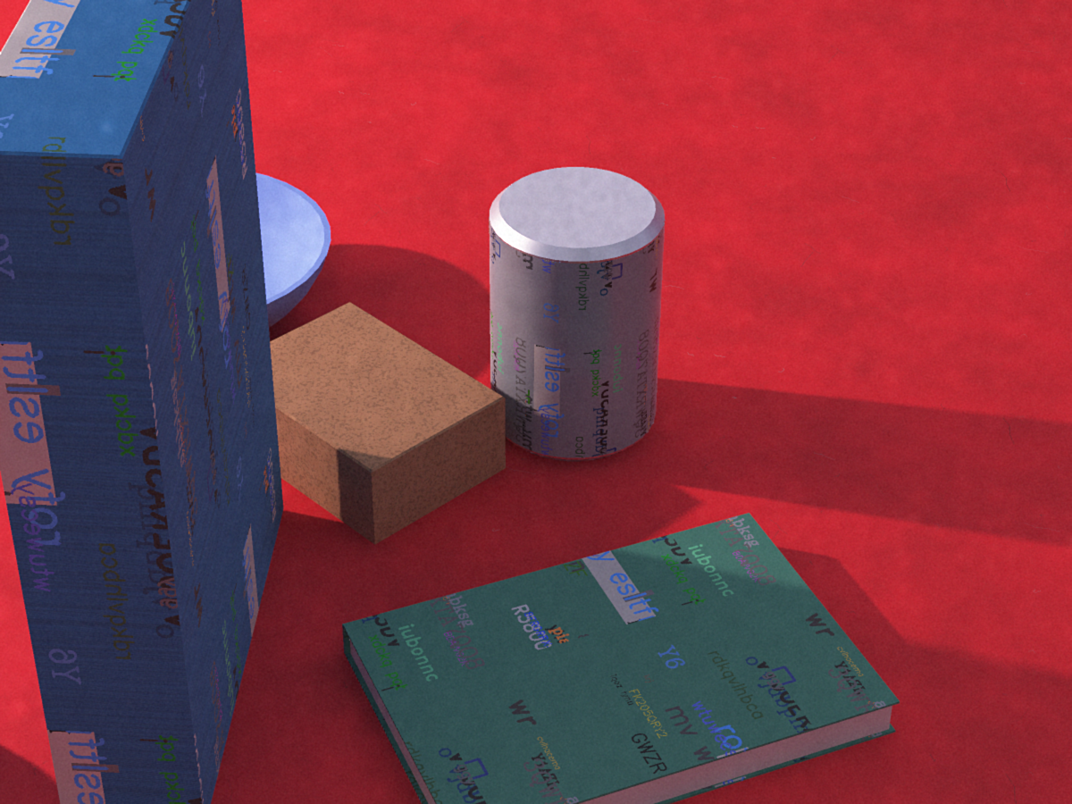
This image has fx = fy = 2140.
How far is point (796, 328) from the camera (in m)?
1.023
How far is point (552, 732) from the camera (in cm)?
78.1
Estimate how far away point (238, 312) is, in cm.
78.9
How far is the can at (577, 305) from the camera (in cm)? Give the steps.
True span ≈ 12.7 cm
Endpoints: (577, 167), (577, 460)
Span in pixels = 460 − 167 = 293 px
Depth = focal length × true span ÷ span in pixels = 2140 × 12.7 ÷ 293 = 92.8 cm
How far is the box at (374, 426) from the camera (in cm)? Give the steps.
True span ≈ 8.5 cm
Endpoints: (324, 508), (423, 347)
Span in pixels = √((423 − 324)² + (508 − 347)²) = 189 px
Depth = focal length × true span ÷ span in pixels = 2140 × 8.5 ÷ 189 = 96.2 cm
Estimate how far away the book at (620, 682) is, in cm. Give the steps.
True span ≈ 17.8 cm
Endpoints: (391, 745), (836, 623)
Span in pixels = √((836 − 391)² + (745 − 623)²) = 461 px
Depth = focal length × true span ÷ span in pixels = 2140 × 17.8 ÷ 461 = 82.6 cm
